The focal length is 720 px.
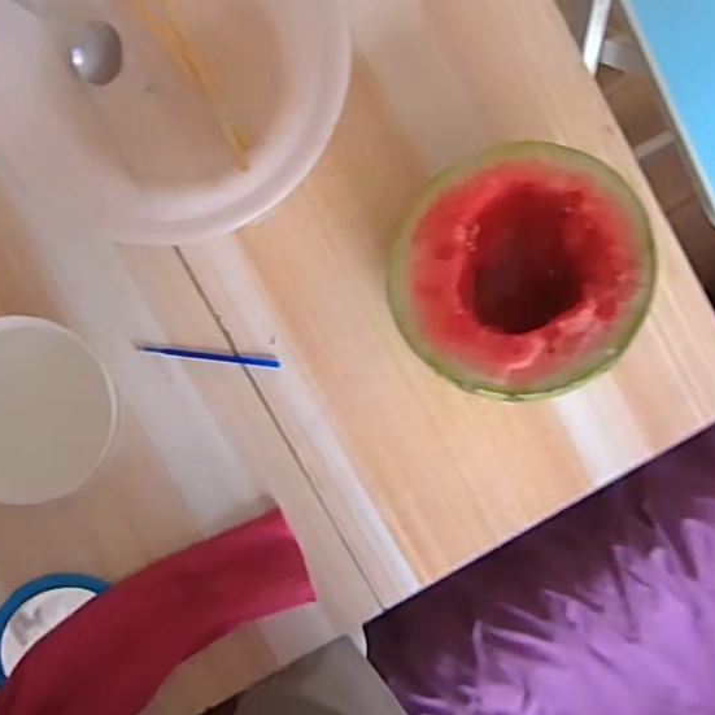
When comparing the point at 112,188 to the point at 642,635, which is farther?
the point at 642,635

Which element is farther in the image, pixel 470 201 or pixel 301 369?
pixel 301 369

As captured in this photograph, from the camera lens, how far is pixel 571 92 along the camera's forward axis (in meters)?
0.560

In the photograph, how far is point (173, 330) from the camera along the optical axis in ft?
1.797

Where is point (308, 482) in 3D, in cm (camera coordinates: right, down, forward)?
(-4.0, 9.7, 56.7)

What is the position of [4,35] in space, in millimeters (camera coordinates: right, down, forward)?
(-233, -211, 459)

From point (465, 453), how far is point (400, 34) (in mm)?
328

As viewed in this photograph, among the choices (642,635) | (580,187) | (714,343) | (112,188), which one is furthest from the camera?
(642,635)

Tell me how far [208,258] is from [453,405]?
0.221 meters

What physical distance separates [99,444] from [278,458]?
5.49 inches

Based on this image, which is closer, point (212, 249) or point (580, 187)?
point (580, 187)

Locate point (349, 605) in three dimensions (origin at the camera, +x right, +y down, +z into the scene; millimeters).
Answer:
(-8, 195, 576)

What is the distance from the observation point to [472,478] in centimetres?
58.1

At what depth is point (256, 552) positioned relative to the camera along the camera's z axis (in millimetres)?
570

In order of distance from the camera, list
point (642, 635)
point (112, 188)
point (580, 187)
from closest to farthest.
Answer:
point (580, 187) < point (112, 188) < point (642, 635)

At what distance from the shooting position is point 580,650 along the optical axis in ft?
2.231

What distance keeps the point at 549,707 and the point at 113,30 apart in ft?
2.233

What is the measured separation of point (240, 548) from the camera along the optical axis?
571 mm

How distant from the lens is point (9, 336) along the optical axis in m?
0.481

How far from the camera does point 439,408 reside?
0.572 m

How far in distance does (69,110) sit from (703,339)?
0.519m

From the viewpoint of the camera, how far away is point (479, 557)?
0.593 m

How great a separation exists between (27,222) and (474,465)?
0.390 m
